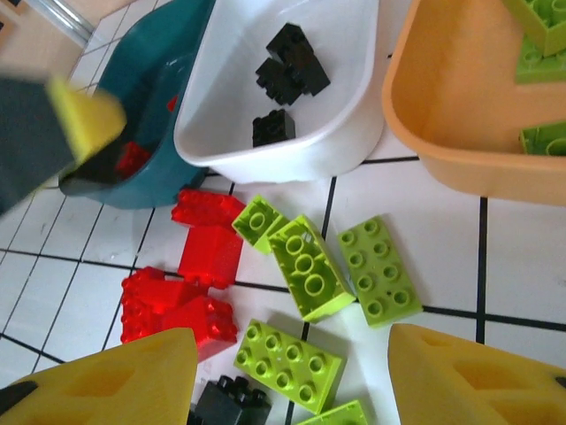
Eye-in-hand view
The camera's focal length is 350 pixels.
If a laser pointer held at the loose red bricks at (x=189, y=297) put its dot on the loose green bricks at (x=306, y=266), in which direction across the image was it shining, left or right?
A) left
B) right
B
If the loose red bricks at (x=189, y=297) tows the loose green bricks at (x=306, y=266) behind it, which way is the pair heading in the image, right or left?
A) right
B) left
B
